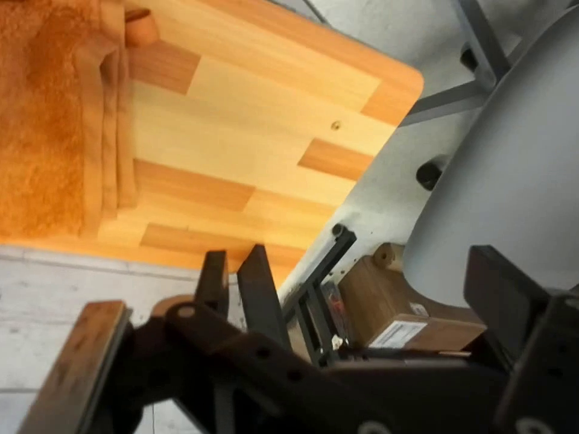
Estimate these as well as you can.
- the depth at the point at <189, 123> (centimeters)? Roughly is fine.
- 31 centimeters
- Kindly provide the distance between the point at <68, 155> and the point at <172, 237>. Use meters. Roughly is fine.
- 0.12 meters
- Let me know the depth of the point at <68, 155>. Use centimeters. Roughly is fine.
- 28 centimeters
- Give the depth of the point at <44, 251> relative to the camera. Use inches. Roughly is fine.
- 14 inches
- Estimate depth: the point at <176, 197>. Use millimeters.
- 352 millimeters
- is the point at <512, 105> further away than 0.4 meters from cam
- Yes
